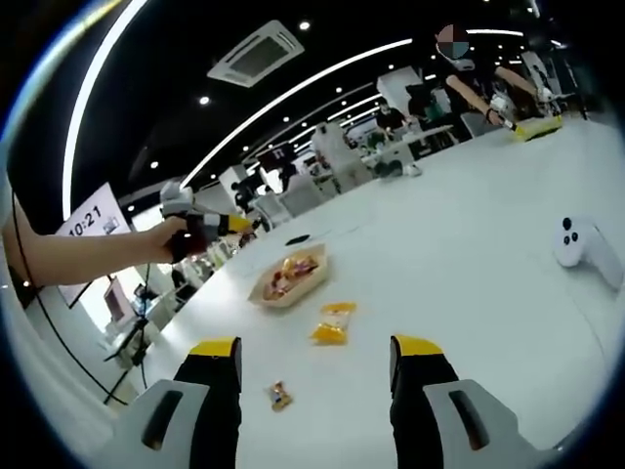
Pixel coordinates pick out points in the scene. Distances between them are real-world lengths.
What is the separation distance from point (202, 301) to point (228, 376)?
2.714ft

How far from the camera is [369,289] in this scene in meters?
0.31

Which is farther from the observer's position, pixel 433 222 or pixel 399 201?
pixel 399 201

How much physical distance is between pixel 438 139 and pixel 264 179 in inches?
141.79

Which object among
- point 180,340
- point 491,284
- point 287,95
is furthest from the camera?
point 287,95

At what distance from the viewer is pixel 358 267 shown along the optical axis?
1.254 feet

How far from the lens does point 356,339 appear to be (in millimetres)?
232

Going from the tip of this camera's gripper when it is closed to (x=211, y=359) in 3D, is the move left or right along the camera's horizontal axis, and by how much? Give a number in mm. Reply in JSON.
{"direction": "left", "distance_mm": 61}

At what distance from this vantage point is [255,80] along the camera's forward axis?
2.02m

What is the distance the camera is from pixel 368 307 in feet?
0.90

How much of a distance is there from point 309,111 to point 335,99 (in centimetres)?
87.5

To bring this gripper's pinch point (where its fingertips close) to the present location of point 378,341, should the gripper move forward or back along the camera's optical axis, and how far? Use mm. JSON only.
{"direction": "forward", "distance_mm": 83}

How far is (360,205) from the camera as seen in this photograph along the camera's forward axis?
748 millimetres

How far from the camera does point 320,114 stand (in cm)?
520.4

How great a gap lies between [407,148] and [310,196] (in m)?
1.57

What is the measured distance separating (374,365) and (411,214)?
1.220 feet

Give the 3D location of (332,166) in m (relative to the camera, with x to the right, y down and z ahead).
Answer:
(0.194, -0.890, 2.327)

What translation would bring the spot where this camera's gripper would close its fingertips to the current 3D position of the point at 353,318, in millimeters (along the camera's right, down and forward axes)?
(40, 50, 143)

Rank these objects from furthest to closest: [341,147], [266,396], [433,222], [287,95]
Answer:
[287,95], [341,147], [433,222], [266,396]

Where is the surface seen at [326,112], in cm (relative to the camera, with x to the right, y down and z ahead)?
(31.0, -378.6, 522.0)

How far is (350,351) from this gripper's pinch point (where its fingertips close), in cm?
12.2

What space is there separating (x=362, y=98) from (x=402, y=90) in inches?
55.41

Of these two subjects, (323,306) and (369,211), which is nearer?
(323,306)

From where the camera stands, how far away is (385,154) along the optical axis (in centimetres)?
250.7

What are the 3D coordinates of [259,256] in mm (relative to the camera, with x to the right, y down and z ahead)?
(-254, 65, 902)

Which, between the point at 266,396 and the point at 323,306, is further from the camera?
the point at 323,306

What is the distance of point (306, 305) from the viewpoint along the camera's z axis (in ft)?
1.18
